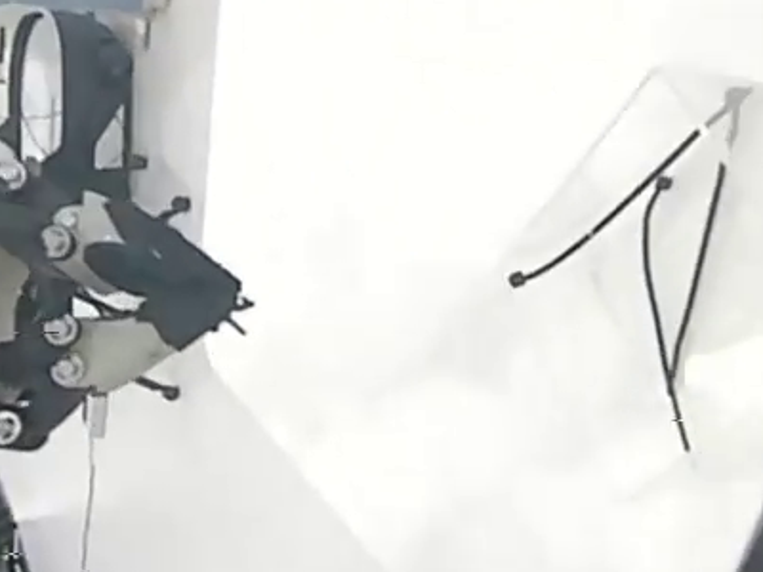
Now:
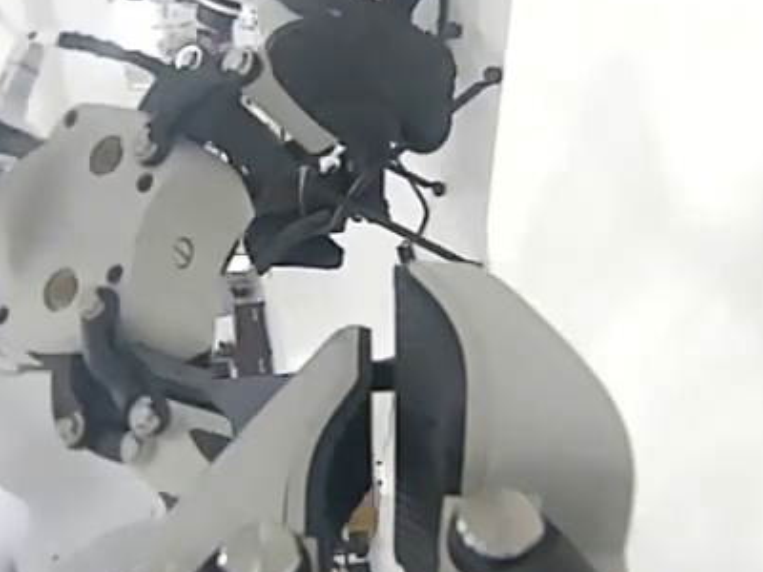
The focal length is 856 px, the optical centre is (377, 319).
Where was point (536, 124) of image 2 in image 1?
[239, 203]
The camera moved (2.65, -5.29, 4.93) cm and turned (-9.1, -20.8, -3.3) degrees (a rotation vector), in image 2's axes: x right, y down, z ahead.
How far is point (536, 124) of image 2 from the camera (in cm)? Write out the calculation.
Same point in image 1: (239, 203)
Lens distortion: small
Without the rotation = (239, 203) rotated by (9.1, 20.8, 3.3) degrees = (566, 58)
Shift in y = 58 - 124 = -66 px
Pixels from centre = 58 - 319 = -261 px
Depth = (focal length · move down - pixels from centre · move ahead) / shift = (856 · (-5.29) - (-261) · 4.93) / (-66) = (-4528.24 - (-1286.73)) / (-66) = -3241.51 / (-66) = 49.1 cm
